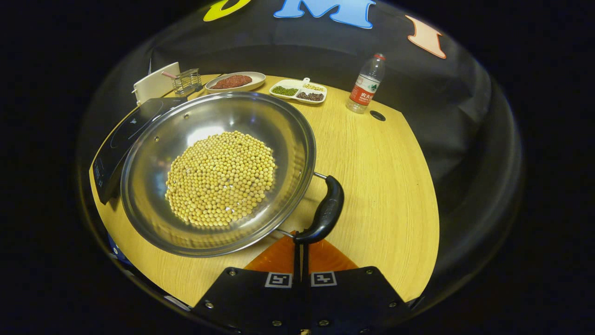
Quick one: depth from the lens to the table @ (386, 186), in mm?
238mm
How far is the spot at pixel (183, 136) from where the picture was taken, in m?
0.203m
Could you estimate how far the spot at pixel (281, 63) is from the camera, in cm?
43.7cm
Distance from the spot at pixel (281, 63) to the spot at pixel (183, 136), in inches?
19.1in
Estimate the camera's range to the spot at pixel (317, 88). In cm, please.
42.3cm
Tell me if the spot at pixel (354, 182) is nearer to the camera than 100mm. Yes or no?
no
